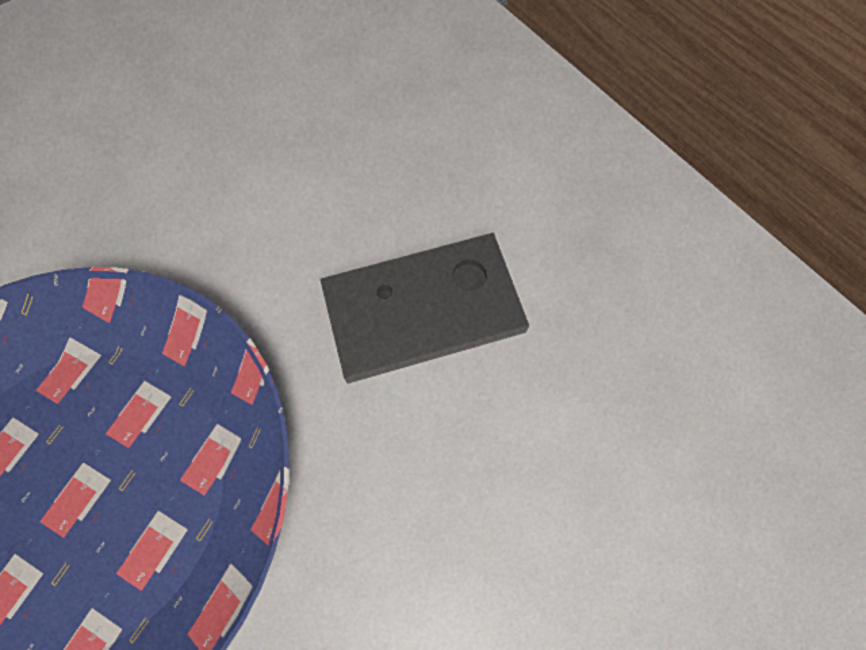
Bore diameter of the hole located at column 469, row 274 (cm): 2.2
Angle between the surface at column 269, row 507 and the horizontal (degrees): 39
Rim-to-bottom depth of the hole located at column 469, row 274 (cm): 0.7
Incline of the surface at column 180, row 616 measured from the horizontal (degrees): 29
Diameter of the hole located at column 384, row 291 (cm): 1.0
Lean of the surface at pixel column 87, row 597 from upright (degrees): 90
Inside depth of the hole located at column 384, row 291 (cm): 0.8
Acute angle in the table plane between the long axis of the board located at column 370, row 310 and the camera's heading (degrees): 75
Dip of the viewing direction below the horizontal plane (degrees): 69
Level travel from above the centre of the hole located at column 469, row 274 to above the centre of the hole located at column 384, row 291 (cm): 5.4
